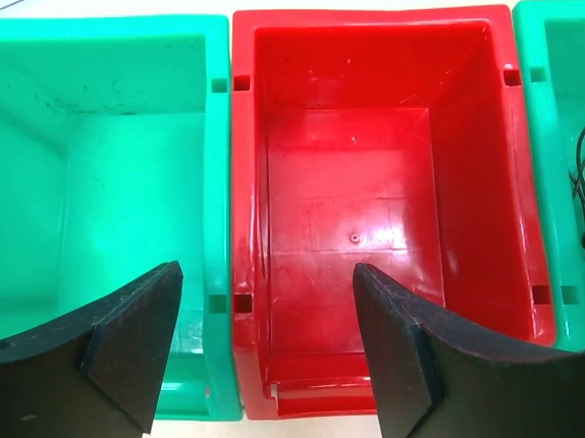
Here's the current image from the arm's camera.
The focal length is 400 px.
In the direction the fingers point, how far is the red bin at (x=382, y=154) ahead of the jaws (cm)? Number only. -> 9.8
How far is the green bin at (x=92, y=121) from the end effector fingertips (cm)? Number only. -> 16.2
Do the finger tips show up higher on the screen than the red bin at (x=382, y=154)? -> no
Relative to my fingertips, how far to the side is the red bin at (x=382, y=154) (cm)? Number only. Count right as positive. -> +6.5
